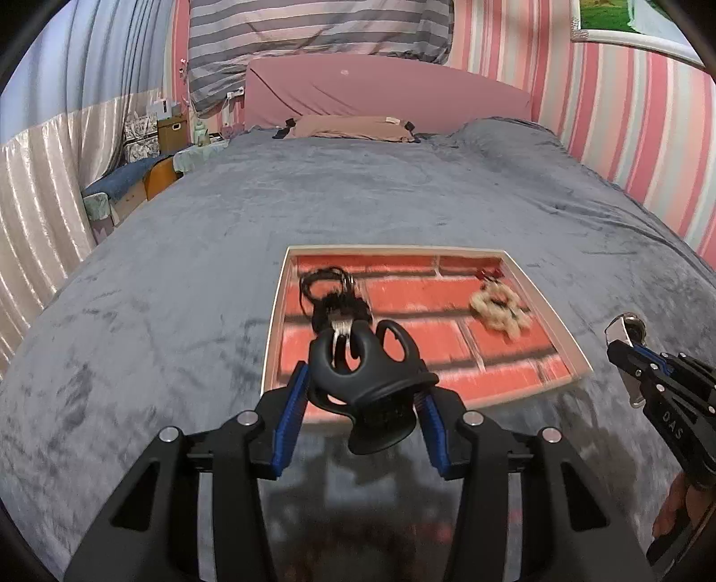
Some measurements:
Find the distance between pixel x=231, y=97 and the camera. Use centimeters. It's 134.4 centimeters away.
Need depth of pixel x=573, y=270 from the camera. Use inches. Roughly 16.9 inches from the viewpoint.
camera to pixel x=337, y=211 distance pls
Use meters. It's roughly 0.529 meters from the lens.
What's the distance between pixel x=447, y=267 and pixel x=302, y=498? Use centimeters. Looks like 34.8 centimeters.
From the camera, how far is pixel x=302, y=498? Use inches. About 6.2 inches from the camera.
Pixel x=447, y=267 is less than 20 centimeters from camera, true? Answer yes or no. No
